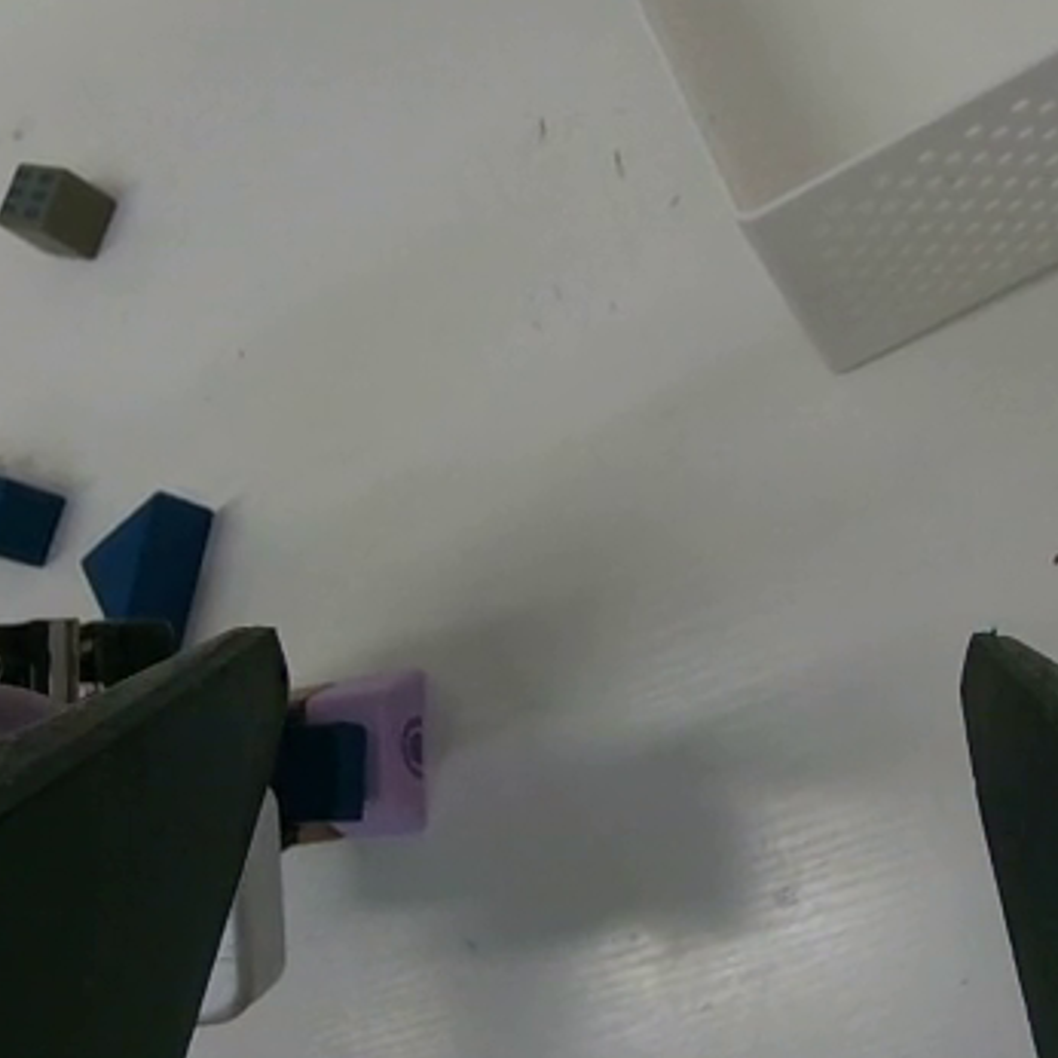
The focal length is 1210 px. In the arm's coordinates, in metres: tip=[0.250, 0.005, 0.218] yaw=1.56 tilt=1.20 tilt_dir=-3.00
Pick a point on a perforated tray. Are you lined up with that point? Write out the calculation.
Perforated tray: pixel (943, 59)
Going straight down, the gripper lands at: (926, 781)
Gap right in the picture ≈ 0.021 m
Gap up in the picture ≈ 0.226 m
Picture right, in the arm's axes = (cos(yaw), sin(yaw)) = (cos(1.56), sin(1.56)) = (0.011, 1.000)
Picture up, in the arm's axes = (-sin(yaw), cos(yaw)) = (-1.000, 0.011)
Move = gap right · picture right + gap up · picture up = 0.021 · (0.011, 1.000) + 0.226 · (-1.000, 0.011) = (-0.226, 0.023) m
New position = tip + move = (0.250, 0.005) + (-0.226, 0.023) = (0.024, 0.028) m
Length of the move = √((-0.226)² + 0.023²) = 0.227 m
Lined up (within 0.02 m)? 0.227 ≥ 0.02, so no
